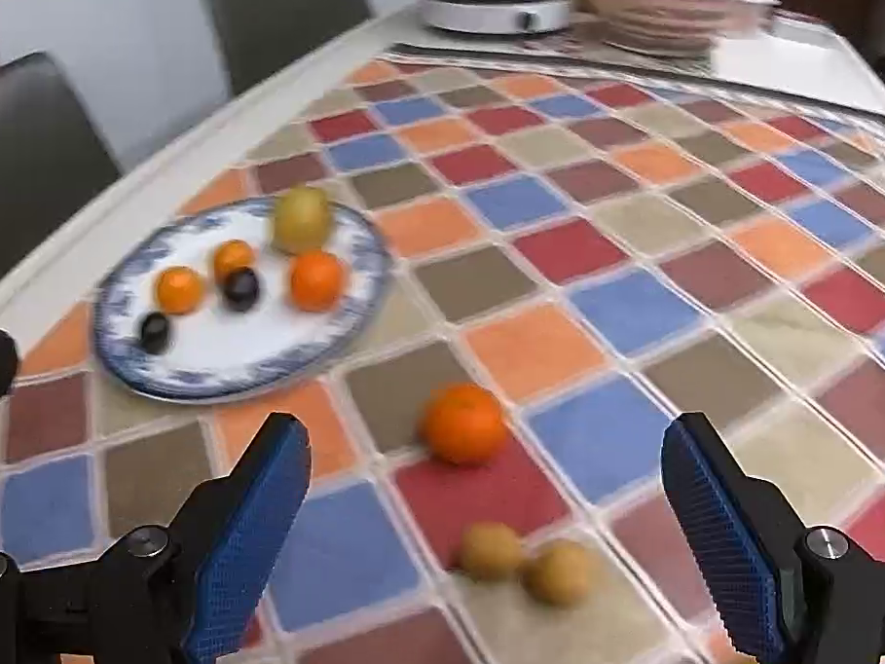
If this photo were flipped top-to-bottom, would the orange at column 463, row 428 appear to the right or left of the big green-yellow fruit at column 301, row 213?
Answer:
right
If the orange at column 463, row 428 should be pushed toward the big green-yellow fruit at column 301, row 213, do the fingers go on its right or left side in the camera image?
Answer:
right
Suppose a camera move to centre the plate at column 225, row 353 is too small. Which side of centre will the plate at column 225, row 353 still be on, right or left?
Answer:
left
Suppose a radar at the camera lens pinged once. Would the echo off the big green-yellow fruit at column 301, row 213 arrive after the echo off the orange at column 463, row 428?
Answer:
yes
